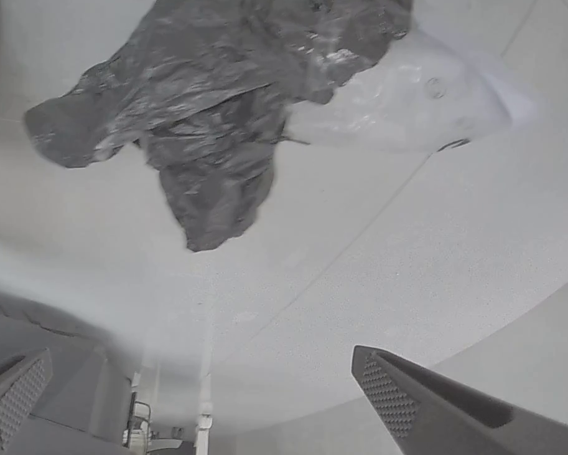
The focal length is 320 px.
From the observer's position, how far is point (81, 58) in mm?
146

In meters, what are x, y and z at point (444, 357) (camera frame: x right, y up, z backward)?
(0.347, -0.272, -0.661)

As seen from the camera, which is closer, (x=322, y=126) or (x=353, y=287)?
(x=322, y=126)

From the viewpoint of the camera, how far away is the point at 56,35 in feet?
0.433

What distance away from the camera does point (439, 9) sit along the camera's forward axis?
0.157m

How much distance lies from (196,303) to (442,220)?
0.275 metres

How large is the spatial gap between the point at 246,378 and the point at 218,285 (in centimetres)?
37.7

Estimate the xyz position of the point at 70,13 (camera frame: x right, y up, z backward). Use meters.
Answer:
(-0.110, 0.117, -0.126)

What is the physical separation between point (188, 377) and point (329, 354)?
0.290 metres

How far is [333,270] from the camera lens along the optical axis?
0.341 m

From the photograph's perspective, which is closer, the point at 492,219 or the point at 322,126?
the point at 322,126

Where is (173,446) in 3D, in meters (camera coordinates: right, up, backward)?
(-0.444, -1.021, -1.284)

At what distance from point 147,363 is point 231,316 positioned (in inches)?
10.33

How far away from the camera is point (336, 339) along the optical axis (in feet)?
1.623

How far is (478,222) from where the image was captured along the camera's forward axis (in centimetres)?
31.5

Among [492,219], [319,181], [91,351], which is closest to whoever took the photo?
[319,181]

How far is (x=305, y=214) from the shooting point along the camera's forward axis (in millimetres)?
269

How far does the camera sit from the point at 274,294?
368 millimetres

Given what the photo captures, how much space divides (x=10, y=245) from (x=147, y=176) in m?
0.196

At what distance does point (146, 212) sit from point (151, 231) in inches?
0.95

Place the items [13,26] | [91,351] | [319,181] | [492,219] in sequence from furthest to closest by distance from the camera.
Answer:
[91,351], [492,219], [319,181], [13,26]

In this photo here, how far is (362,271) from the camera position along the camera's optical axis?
351 millimetres

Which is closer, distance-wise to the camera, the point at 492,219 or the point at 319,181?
the point at 319,181
